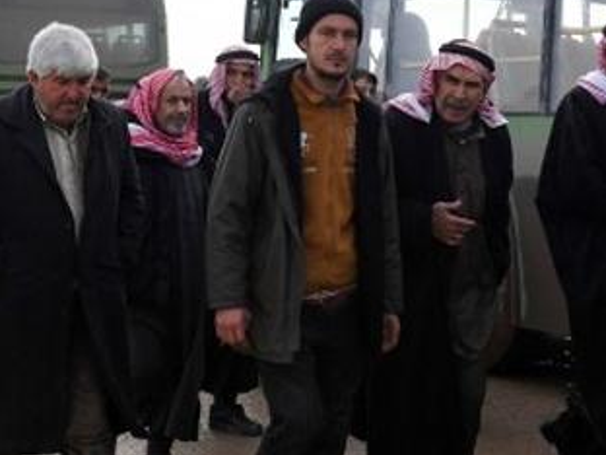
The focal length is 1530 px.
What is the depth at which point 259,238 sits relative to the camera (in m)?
4.83

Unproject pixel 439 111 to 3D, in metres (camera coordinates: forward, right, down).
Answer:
(5.53, 0.50, -0.42)

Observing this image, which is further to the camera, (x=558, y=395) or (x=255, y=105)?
(x=558, y=395)

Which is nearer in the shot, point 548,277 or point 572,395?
point 572,395

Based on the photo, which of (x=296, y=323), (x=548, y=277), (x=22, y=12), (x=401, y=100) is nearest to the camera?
(x=296, y=323)

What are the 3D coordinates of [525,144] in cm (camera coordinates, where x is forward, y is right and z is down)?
(848, 123, -46)

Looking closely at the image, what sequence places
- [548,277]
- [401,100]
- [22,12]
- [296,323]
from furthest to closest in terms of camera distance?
[22,12] > [548,277] > [401,100] > [296,323]

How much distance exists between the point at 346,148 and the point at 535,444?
9.71 feet

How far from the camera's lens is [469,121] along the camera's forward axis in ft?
18.4

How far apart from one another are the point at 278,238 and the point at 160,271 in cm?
144

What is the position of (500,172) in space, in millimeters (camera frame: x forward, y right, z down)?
(5678, 732, -206)

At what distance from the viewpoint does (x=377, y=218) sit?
4.92m

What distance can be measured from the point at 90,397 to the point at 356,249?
99 centimetres

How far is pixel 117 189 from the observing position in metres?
5.09

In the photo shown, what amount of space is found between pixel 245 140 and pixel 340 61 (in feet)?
1.28

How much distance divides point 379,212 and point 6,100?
128 centimetres

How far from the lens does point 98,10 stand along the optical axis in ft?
58.4

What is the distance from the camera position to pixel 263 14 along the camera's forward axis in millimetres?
11165

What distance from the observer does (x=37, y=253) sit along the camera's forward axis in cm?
488

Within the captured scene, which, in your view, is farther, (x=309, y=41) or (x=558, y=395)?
(x=558, y=395)

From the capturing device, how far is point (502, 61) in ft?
28.8

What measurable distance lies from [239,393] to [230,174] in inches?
134

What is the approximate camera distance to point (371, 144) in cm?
495
